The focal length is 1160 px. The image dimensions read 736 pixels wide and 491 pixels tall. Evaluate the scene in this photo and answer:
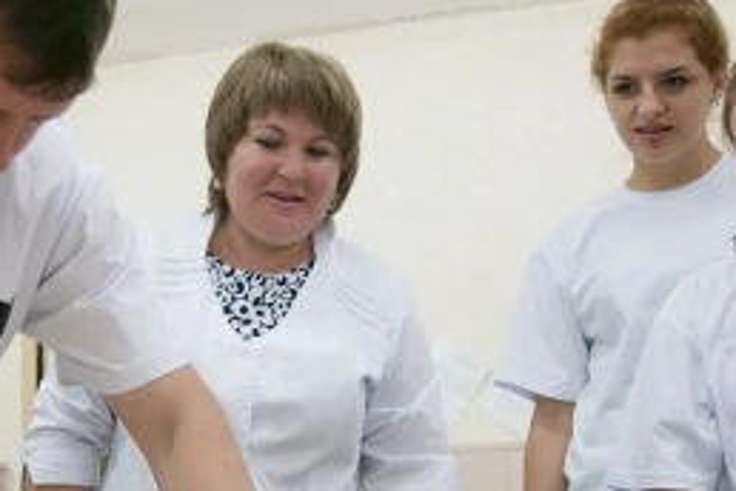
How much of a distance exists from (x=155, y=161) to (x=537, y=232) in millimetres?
1578

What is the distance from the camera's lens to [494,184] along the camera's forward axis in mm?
4626

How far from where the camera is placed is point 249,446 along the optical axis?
1716 millimetres

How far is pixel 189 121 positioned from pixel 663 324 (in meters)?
3.40

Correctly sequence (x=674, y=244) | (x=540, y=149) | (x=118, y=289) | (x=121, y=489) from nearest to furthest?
(x=118, y=289)
(x=121, y=489)
(x=674, y=244)
(x=540, y=149)

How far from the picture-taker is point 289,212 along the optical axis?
180 cm

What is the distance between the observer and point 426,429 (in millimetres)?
1863

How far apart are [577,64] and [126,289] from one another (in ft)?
11.7

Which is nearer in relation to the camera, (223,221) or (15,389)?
(223,221)

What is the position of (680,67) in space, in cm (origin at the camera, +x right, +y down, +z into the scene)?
(50, -29, 207)

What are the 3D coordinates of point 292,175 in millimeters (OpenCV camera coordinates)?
(-117, -104, 1777)

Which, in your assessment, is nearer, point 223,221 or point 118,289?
point 118,289

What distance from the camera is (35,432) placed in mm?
1776

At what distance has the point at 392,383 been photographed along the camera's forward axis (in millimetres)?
1854

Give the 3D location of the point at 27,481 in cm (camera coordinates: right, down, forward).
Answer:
(-55, 38, 178)

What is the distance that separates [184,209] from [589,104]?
5.29 feet

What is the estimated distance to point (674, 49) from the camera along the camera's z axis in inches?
81.5

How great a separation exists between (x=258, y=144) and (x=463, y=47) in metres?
3.06

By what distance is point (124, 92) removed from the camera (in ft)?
16.1

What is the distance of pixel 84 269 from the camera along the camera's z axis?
4.32 ft

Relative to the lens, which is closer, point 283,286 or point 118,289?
point 118,289

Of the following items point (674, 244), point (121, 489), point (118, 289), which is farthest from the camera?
point (674, 244)

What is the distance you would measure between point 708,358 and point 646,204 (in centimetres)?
50
